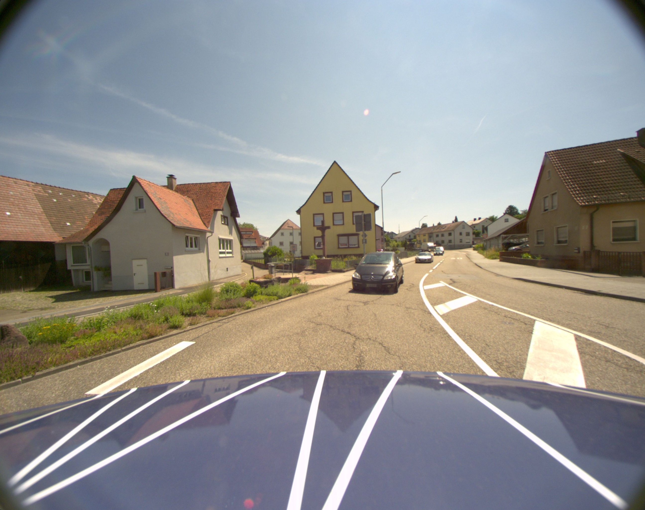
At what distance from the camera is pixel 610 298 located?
7217mm

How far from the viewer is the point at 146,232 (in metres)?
14.7

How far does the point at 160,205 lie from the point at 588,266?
28317 millimetres

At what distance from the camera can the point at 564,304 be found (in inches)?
276

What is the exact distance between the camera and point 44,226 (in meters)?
18.3

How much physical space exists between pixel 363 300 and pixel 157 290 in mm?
12368

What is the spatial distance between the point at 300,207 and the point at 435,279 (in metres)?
19.3

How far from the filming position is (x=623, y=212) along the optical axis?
14.1m

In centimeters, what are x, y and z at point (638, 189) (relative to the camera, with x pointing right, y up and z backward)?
(1965, 422, -1414)

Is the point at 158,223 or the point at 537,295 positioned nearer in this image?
the point at 537,295

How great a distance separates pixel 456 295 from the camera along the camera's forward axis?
868 cm

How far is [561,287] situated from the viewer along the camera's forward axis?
9269mm

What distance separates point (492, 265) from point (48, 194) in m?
40.2

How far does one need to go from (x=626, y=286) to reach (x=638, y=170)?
12059 millimetres

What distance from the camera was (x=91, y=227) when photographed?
63.5ft

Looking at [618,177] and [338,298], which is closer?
[338,298]

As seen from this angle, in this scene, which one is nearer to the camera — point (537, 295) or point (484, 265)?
point (537, 295)

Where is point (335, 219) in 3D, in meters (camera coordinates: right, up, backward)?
(1.46, 4.76, -28.61)

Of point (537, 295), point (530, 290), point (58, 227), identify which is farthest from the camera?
point (58, 227)

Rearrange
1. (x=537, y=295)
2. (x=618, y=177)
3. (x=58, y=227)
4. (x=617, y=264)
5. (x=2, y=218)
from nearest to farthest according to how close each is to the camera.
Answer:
(x=537, y=295) < (x=617, y=264) < (x=618, y=177) < (x=2, y=218) < (x=58, y=227)

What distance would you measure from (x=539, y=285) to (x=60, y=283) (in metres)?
32.2

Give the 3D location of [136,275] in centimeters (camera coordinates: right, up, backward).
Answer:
(-1229, -117, -1489)

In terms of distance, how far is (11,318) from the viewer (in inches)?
375
